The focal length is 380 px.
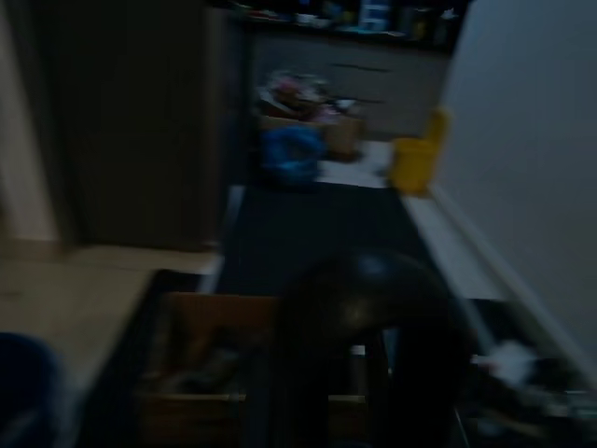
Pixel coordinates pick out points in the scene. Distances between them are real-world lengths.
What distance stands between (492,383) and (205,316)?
0.805 meters

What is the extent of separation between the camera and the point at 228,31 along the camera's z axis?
1.158 m

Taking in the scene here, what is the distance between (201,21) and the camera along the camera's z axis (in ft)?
3.591

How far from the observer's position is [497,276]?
1482 mm

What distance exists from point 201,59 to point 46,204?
0.687 m

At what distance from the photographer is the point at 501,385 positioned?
3.393ft

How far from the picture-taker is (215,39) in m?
1.116

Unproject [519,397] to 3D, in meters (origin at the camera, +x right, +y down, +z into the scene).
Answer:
(0.601, 0.479, 1.041)

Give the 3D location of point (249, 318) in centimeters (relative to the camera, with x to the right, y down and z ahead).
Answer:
(-14.1, 26.3, 104.3)

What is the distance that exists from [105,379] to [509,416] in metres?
1.043

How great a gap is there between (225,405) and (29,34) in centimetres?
113.4

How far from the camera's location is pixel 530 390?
1.060 meters

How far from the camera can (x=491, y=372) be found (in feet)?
3.524

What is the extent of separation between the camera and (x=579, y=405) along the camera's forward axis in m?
1.010

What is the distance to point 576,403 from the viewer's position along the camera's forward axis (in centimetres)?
101.5

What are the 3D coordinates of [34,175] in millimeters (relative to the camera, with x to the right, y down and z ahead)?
(-823, -149, 1173)
